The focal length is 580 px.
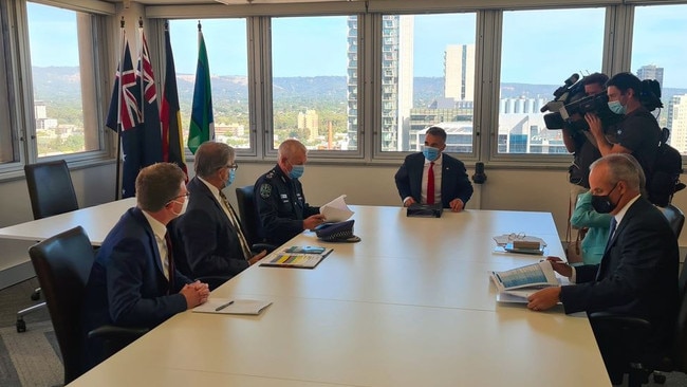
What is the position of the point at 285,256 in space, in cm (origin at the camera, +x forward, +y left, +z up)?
(287, 29, -31)

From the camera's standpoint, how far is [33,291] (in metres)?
4.71

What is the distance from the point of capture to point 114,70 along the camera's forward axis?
6.21 meters

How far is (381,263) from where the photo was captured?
277cm

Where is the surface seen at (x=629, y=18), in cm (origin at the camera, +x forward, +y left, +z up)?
(539, -267, 163)

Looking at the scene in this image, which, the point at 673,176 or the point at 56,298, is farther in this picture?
the point at 673,176

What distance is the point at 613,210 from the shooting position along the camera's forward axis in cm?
236

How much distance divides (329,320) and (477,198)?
403 cm

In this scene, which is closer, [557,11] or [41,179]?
[41,179]

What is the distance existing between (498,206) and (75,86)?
443cm

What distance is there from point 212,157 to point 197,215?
1.09 ft

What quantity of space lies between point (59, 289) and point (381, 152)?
13.9 feet

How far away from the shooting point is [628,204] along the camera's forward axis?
2305 mm

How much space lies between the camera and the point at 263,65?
20.3 ft

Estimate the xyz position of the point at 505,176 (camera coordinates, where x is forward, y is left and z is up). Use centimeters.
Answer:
(572, -161, 17)

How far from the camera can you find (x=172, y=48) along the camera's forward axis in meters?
6.45

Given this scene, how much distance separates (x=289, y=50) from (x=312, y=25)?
36 cm

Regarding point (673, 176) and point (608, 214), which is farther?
point (673, 176)

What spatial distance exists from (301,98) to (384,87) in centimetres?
92

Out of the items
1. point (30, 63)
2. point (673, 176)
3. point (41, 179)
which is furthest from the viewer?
point (30, 63)

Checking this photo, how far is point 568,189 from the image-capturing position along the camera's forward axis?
5586 millimetres

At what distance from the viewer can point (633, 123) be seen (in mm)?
3549

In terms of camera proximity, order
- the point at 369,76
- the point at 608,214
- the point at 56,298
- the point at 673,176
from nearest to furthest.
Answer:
the point at 56,298
the point at 608,214
the point at 673,176
the point at 369,76
